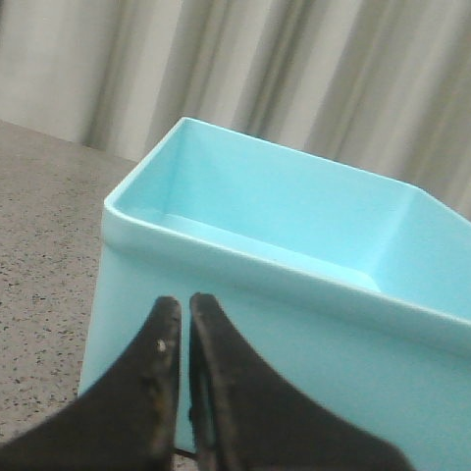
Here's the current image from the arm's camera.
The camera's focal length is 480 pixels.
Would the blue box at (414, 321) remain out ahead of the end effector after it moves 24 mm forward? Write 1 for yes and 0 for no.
1
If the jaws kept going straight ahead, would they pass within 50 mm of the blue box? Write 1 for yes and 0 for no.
0
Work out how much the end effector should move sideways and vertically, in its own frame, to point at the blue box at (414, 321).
84 mm right and 26 mm down
